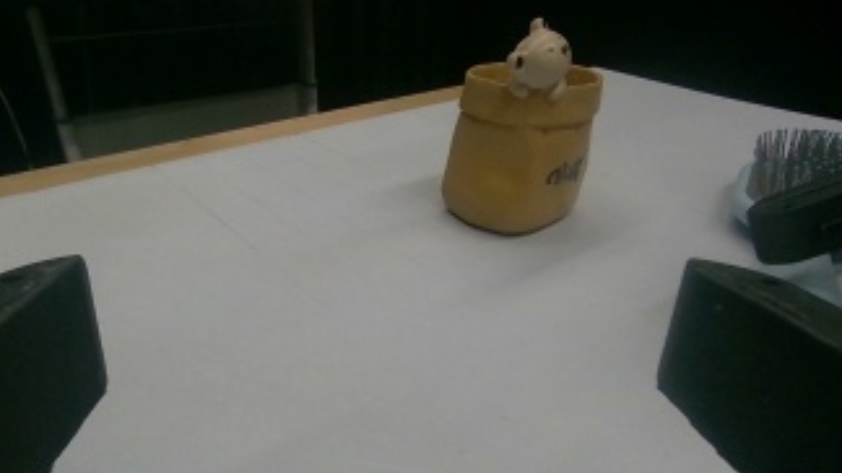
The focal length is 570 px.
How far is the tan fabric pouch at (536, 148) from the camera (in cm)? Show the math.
Real size ≈ 7.2 cm
Opposite edges: (455, 132), (585, 159)
Apparent size = √((585 − 455)² + (159 − 132)²) = 133 px
Depth = focal length × real size ÷ apparent size = 570 × 7.2 ÷ 133 = 30.9 cm
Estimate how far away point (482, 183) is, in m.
0.30
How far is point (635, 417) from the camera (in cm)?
20.2
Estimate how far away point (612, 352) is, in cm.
23.3
